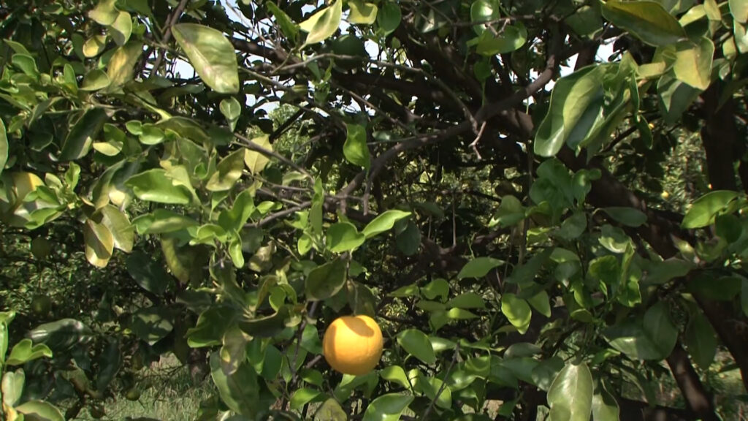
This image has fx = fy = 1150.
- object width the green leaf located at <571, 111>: 6cm
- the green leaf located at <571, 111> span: 11cm
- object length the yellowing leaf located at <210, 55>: 10cm
